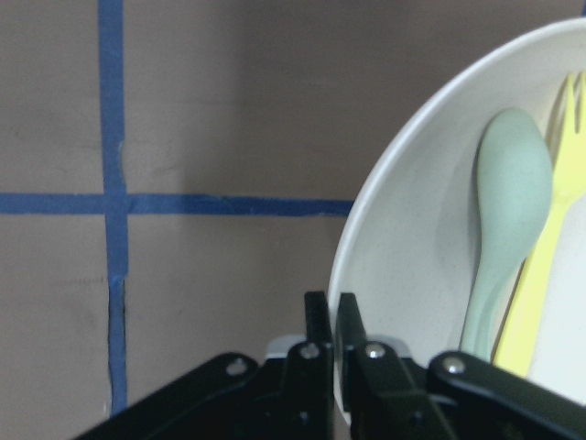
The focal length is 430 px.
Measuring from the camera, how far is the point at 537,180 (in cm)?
16.4

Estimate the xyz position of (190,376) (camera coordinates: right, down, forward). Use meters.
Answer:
(-0.027, 0.038, 0.105)

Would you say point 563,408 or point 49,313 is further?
point 49,313

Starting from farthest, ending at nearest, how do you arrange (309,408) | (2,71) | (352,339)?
(2,71) → (352,339) → (309,408)

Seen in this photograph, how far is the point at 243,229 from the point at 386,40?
0.388ft

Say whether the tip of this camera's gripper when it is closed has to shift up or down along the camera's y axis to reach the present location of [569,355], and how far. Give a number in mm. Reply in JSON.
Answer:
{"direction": "down", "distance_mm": 31}

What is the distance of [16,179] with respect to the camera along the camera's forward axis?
0.190 meters

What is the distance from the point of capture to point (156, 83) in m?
0.192

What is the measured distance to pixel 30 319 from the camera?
0.209 metres

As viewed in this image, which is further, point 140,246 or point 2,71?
point 140,246

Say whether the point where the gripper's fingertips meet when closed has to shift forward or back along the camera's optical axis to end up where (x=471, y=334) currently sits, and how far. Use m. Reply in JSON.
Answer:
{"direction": "forward", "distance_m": 0.029}

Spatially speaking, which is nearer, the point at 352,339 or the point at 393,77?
the point at 352,339

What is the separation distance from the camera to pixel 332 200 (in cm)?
22.8

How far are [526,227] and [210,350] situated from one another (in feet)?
0.555

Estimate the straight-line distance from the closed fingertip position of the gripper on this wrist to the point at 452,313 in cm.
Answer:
6.2

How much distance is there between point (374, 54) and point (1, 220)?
0.191 m

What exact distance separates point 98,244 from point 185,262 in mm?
42

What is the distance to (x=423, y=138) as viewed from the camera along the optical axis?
0.148m

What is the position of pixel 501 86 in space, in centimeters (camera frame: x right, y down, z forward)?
(7.1, -4.7, 15.1)

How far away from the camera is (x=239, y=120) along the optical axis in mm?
205

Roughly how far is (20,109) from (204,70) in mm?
80

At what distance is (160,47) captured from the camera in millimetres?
189

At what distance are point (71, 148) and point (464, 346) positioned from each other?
19.7 cm

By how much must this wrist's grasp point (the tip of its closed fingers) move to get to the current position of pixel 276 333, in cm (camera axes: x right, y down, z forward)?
(-2.5, 2.6, 8.4)

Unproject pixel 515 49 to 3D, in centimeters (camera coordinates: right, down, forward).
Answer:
(6.9, -5.4, 13.7)

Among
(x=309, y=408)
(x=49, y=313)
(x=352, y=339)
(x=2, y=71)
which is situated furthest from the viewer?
(x=49, y=313)

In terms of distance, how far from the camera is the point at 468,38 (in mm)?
220
